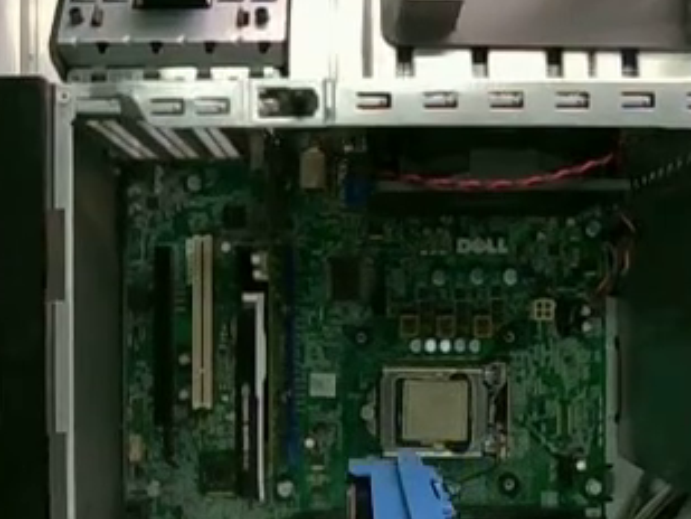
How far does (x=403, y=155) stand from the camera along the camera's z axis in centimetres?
31.5

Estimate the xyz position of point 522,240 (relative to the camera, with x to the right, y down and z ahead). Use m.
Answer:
(0.090, -0.009, 0.449)

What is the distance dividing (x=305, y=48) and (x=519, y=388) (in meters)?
0.21

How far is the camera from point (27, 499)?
0.29 meters

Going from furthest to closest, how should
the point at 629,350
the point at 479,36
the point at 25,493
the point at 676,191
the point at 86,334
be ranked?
the point at 479,36 > the point at 629,350 > the point at 676,191 > the point at 86,334 > the point at 25,493

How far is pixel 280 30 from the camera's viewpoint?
13.29 inches

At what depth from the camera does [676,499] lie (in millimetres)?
426

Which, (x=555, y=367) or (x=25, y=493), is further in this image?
(x=555, y=367)

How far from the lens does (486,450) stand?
44.1 cm

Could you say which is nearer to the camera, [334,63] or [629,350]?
[629,350]

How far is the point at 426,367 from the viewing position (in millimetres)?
442

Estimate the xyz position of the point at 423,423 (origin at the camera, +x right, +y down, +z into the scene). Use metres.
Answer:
(0.039, 0.082, 0.437)

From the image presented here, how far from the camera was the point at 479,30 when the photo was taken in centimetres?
46.7

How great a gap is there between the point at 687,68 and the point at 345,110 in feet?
0.84

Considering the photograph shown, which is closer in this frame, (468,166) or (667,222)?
(468,166)

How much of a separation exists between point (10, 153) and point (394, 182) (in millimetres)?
129

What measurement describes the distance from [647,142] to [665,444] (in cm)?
13.6

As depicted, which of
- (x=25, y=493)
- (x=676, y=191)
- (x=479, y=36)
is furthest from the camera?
(x=479, y=36)

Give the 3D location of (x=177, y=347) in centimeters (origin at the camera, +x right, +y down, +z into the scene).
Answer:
(-8.4, 4.5, 44.4)

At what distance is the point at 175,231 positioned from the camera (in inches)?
17.72

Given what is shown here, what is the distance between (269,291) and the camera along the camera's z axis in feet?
1.26

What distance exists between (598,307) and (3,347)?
0.943 ft

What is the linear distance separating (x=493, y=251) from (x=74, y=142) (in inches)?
8.67
